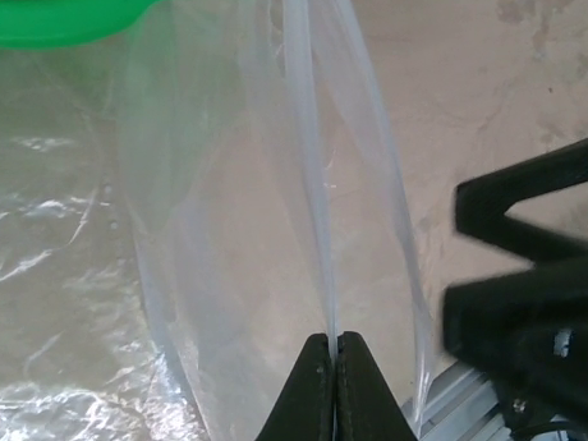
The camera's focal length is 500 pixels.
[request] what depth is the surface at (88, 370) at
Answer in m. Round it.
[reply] The surface at (88, 370) sits 0.25 meters from the camera.
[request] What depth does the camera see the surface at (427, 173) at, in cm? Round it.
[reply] From the viewpoint of this photo, the surface at (427, 173) is 36 centimeters away.
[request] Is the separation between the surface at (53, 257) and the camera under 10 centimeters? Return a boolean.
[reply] false
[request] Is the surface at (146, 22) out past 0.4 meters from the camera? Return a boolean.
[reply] false
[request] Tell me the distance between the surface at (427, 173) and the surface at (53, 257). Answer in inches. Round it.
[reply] Straight-line distance, the surface at (427, 173) to the surface at (53, 257): 10 inches.
